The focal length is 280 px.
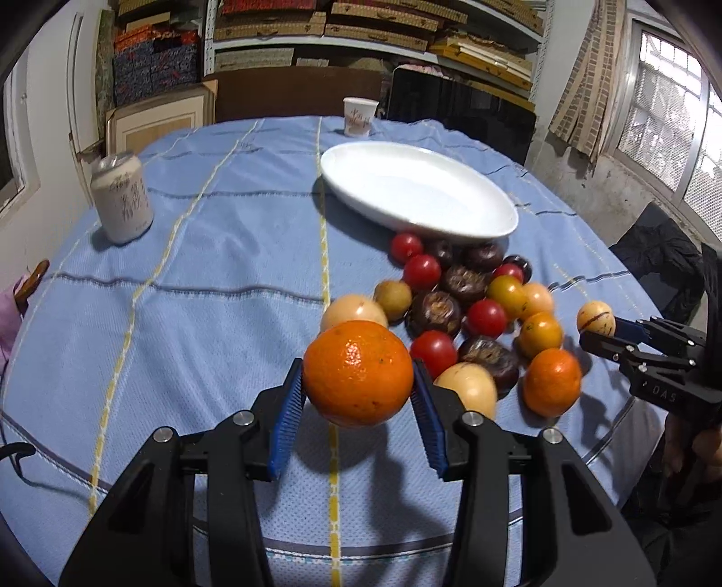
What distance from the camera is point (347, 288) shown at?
21.7 cm

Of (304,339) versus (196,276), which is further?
(196,276)

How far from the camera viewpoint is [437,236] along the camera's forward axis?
23.7 centimetres

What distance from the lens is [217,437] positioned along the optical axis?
64 mm

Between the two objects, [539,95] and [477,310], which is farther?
[539,95]

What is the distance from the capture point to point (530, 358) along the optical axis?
18.2cm

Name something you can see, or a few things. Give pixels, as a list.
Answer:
- drink can (122, 199)

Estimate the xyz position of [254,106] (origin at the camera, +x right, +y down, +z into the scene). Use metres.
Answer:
(-0.491, -0.918, 1.038)

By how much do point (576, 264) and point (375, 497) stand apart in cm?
38.6

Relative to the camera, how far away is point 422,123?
2.148 ft

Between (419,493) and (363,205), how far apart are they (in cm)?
22.4

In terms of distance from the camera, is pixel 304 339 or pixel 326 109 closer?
pixel 304 339

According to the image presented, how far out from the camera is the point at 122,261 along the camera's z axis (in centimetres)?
19.9

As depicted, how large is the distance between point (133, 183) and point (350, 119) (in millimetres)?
442

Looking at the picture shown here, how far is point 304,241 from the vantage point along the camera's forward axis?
0.25m

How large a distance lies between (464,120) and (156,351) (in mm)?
1629

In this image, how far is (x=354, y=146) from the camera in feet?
1.18

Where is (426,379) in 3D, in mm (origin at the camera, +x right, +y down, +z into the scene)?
(26, 31, 100)
